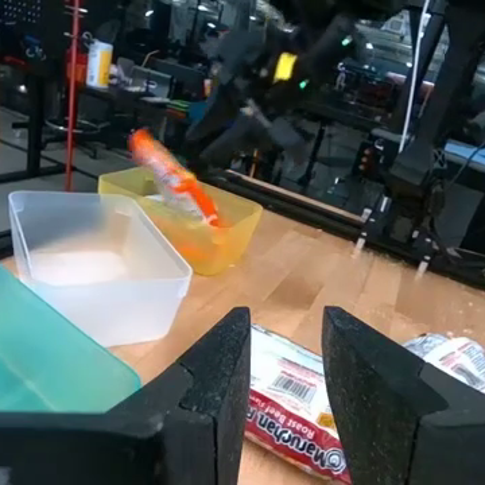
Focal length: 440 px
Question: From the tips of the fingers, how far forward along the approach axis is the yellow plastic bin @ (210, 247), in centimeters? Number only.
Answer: 38.6

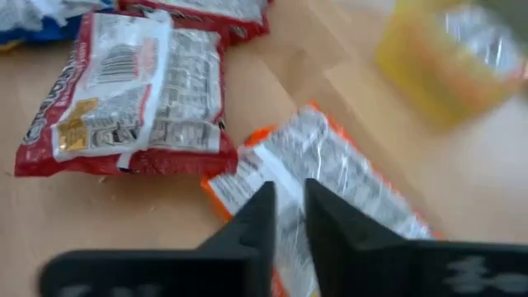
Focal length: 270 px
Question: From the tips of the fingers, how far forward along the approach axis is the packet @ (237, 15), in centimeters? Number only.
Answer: 15.8

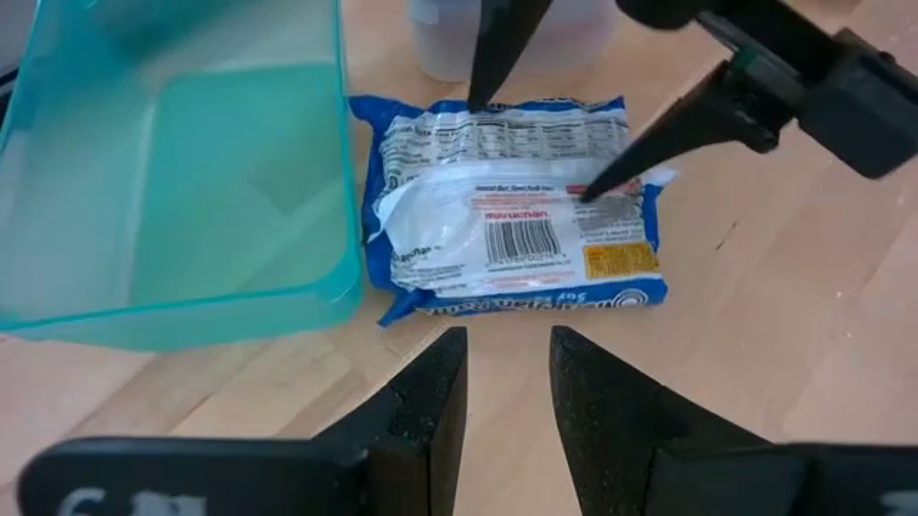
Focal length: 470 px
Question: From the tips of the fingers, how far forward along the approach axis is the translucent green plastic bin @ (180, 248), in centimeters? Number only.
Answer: 11.7

